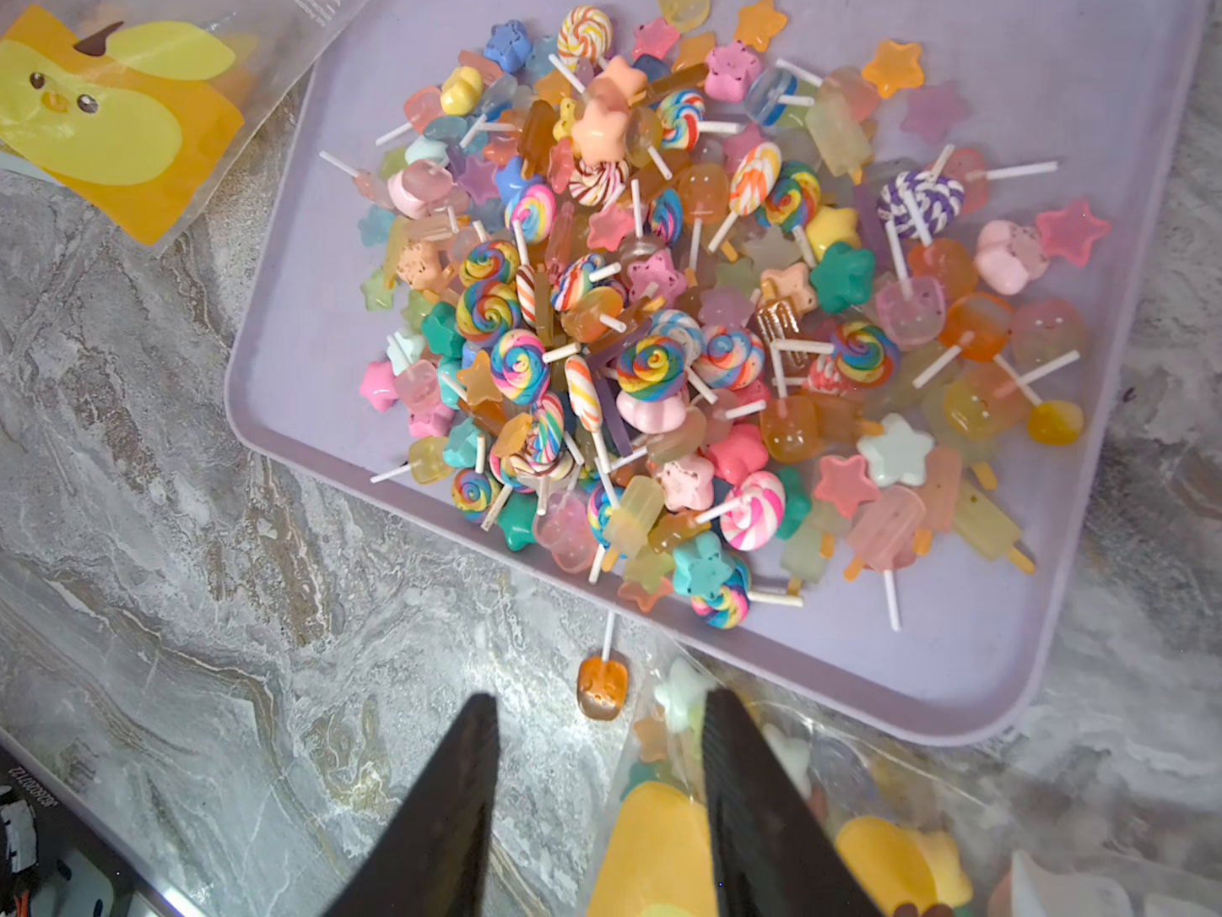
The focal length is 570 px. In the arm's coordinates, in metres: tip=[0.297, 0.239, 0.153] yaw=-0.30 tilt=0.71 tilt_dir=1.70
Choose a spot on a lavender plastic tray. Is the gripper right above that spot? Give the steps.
Lavender plastic tray: pixel (1099, 35)
Where the gripper would land: (710, 605)
Gap right in the picture ≈ 0.140 m
Gap up in the picture ≈ 0.189 m
Picture right, in the arm's axes = (cos(yaw), sin(yaw)) = (cos(-0.30), sin(-0.30)) = (0.955, -0.296)
Picture up, in the arm's axes = (-sin(yaw), cos(yaw)) = (0.296, 0.955)
Move = gap right * picture right + gap up * picture up = 0.140 * (0.955, -0.296) + 0.189 * (0.296, 0.955) = (0.190, 0.139) m
Target = tip + move = (0.297, 0.239) + (0.190, 0.139) = (0.487, 0.378) m
Distance to move = sqrt(0.190^2 + 0.139^2) = 0.235 m
Lined up (within 0.02 m)? 0.235 >= 0.02, so no
